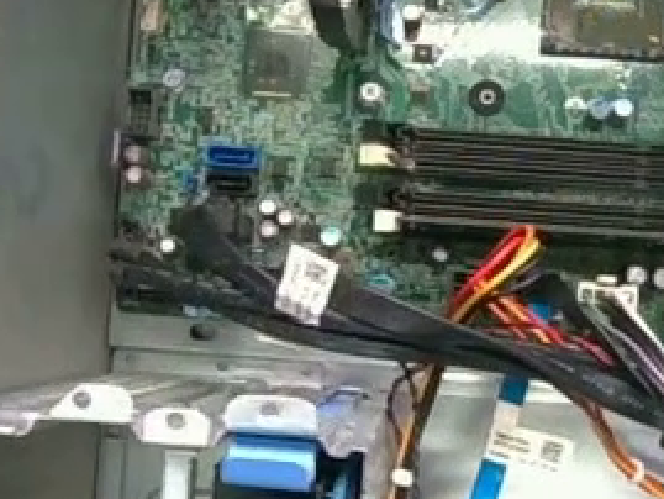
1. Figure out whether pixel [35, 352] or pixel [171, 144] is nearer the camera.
pixel [35, 352]
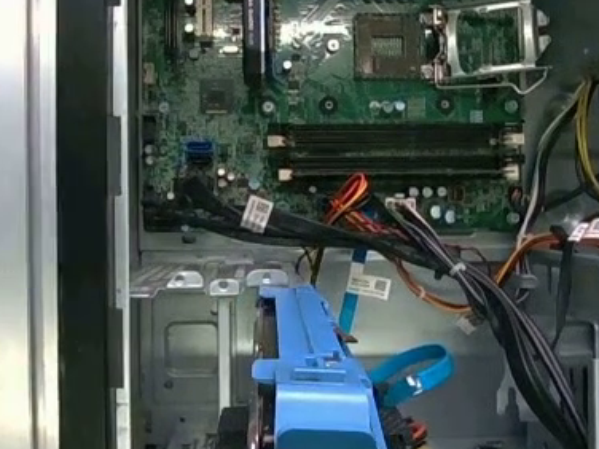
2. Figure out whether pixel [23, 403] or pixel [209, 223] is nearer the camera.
pixel [209, 223]
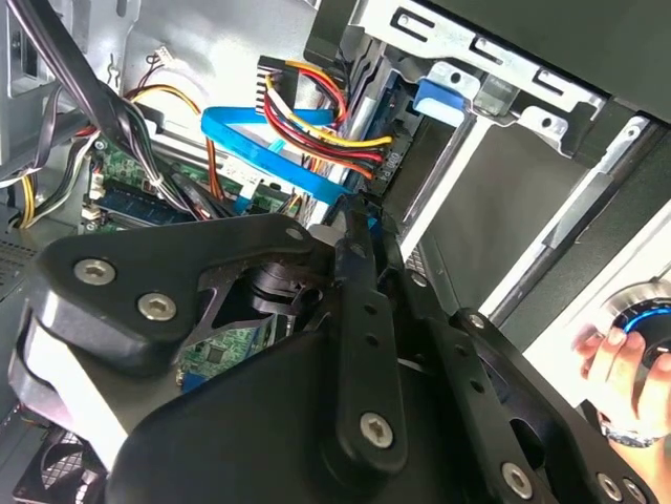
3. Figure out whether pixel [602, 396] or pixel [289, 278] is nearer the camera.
pixel [289, 278]
